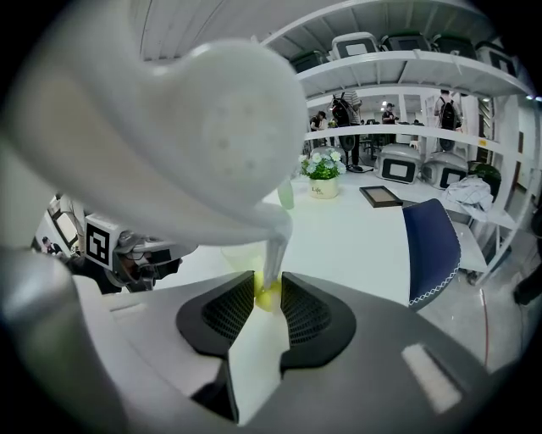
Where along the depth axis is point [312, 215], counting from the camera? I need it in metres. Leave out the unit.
0.413
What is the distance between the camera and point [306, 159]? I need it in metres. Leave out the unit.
0.457
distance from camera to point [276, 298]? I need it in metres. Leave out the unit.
0.101
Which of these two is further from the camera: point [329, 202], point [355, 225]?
point [329, 202]
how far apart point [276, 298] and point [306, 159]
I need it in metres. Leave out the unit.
0.470
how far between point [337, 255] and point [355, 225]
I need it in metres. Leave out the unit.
0.121
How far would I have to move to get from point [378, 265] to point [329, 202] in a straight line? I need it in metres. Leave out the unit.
0.296
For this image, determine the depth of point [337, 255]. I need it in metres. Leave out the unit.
0.256
